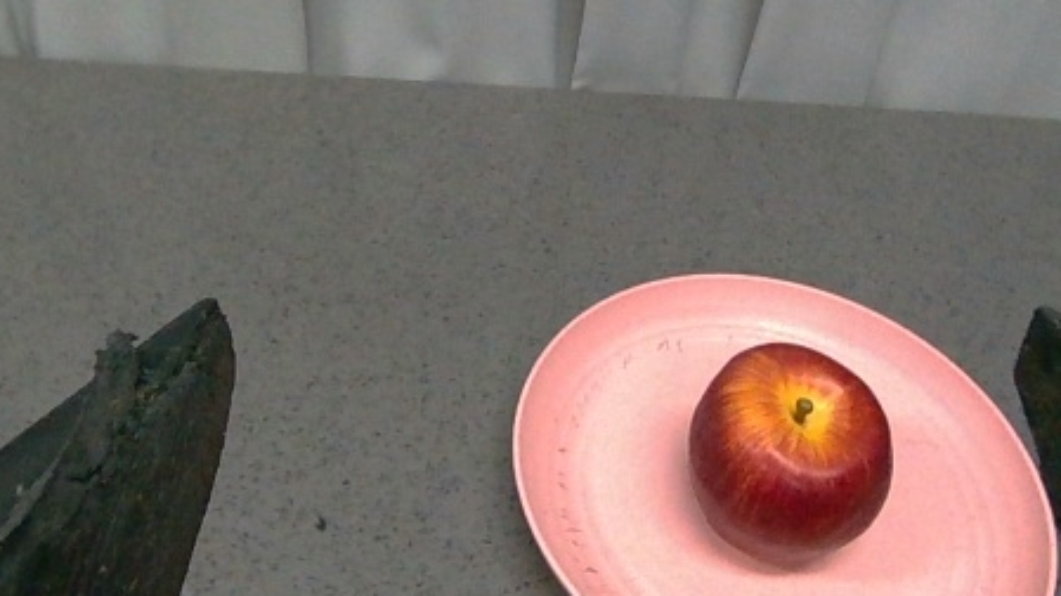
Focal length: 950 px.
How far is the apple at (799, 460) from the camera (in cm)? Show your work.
Real span ≈ 7.6 cm
Edges: (695, 408), (883, 503)
Span in pixels = √((883 − 695)² + (503 − 408)²) = 211 px
Distance from the camera = focal length × real span ÷ span in pixels = 950 × 7.6 ÷ 211 = 34.2 cm
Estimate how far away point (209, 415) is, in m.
0.091
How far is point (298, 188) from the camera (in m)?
0.584
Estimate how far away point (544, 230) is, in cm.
56.6
